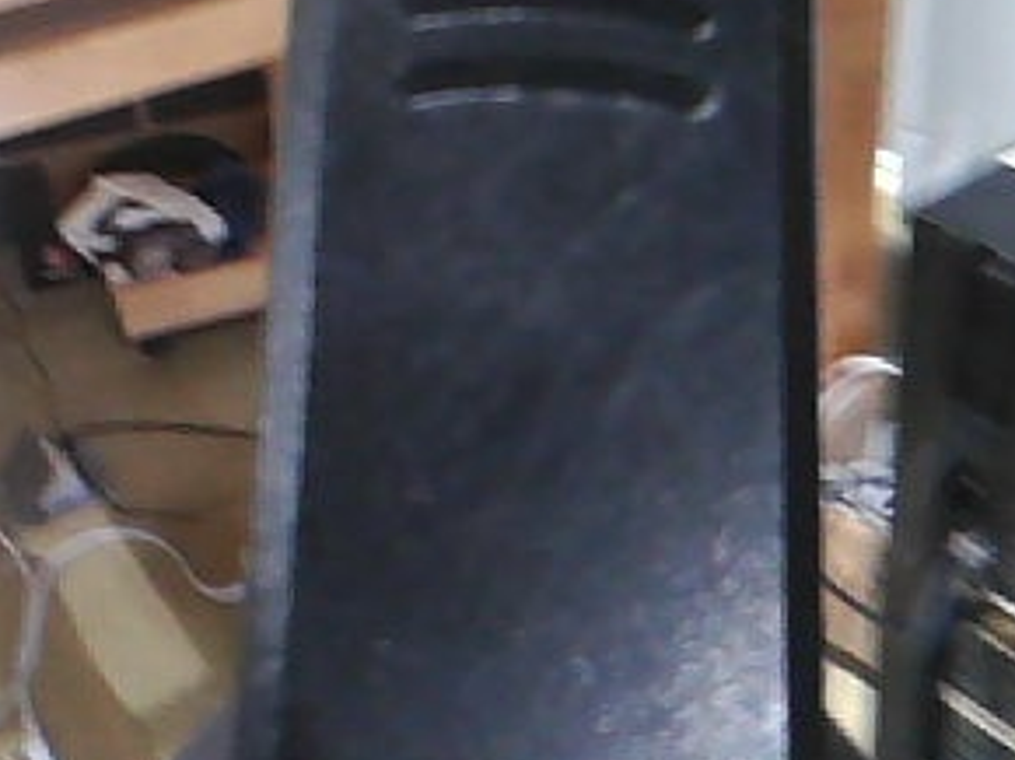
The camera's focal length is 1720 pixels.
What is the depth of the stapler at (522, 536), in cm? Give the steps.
True size ≈ 3.2 cm
Endpoints: (259, 539), (812, 534)
Apparent size = √((812 − 259)² + (539 − 534)²) = 553 px
Depth = focal length × true size / apparent size = 1720 × 3.2 / 553 = 10.0 cm
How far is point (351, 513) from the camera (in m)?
0.101
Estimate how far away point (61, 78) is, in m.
1.138
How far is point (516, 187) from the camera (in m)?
0.110
